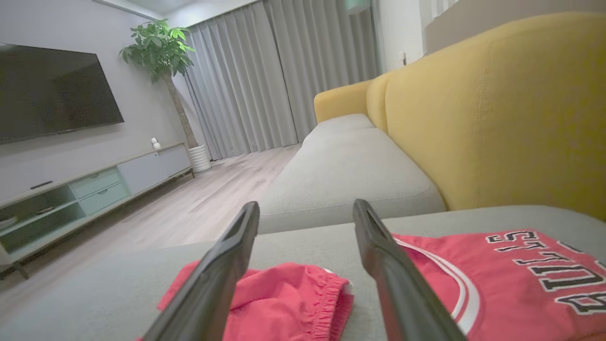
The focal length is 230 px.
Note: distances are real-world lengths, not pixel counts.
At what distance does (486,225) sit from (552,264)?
0.15 m

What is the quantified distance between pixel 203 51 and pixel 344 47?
211.4 cm

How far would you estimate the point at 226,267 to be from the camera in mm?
75

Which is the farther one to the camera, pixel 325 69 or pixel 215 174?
pixel 325 69

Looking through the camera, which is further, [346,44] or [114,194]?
[346,44]

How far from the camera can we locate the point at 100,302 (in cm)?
39.1

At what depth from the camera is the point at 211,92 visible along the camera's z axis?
373.1cm

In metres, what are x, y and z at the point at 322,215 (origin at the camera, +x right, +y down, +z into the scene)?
(0.053, 0.073, 0.650)

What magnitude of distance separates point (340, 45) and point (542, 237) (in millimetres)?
3658

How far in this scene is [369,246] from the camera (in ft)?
0.27

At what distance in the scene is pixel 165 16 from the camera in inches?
130.77

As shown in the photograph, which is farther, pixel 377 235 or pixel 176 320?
pixel 377 235

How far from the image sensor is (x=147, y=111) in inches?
115.88

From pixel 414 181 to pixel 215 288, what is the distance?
67.9 cm

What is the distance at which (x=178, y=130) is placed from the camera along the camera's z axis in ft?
11.28

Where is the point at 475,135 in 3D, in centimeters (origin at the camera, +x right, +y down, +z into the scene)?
(35.9, -11.3, 47.6)

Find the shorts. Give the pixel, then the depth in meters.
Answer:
[284, 303], 0.247 meters

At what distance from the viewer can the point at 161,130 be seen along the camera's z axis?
10.326ft
